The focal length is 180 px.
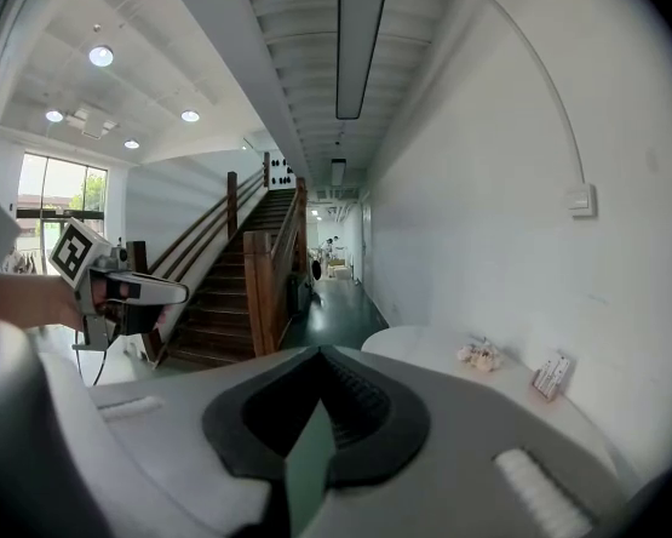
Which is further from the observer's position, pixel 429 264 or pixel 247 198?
pixel 247 198

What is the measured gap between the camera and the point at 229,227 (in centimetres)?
313.6

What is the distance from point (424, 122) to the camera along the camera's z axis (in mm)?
1111

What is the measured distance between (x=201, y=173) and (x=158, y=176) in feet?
3.094

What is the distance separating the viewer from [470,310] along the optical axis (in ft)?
2.908

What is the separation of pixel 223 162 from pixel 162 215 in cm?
191.7

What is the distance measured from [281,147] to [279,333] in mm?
2343

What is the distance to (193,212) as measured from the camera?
2.152m

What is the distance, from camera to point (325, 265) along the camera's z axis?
17.419 ft

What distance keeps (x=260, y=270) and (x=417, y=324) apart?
4.570 ft

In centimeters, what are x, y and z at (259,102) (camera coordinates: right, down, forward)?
(-63.7, -144.4, 114.3)

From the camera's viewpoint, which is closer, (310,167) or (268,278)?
(268,278)

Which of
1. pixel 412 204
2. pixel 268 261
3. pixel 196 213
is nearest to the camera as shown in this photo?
pixel 268 261

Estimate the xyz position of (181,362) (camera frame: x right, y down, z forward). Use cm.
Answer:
(-166.4, 106.4, 148.9)

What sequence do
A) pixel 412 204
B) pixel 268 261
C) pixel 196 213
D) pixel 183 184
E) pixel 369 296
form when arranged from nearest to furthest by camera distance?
pixel 268 261
pixel 412 204
pixel 183 184
pixel 196 213
pixel 369 296

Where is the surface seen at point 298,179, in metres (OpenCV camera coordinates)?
(-0.681, -1.651, 3.103)

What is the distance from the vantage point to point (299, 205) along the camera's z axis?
3.158 m

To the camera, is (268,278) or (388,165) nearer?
(268,278)

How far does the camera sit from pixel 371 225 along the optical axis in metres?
3.435

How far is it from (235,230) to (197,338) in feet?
7.356

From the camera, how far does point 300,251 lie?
129.87 inches

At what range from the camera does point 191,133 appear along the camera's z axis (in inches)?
168.30

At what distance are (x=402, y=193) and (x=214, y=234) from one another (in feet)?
9.473
